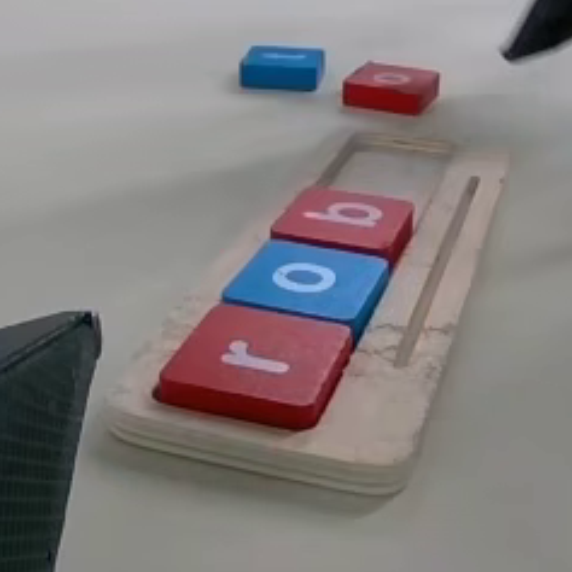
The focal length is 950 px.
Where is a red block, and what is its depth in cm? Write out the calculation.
Location: (254, 365)
Endpoints: (180, 350), (336, 381)
Size in pixels = √((336 − 180)² + (381 − 350)²) = 159 px
True size ≈ 3.4 cm
Depth = focal length × true size ÷ size in pixels = 950 × 3.4 ÷ 159 = 20.3 cm
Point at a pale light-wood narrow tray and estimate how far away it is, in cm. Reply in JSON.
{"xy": [363, 445], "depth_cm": 17.9}
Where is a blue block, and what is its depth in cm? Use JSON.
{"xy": [310, 281], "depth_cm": 22.6}
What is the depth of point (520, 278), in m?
0.260
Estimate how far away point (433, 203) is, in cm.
28.8
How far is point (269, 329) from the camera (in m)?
0.206
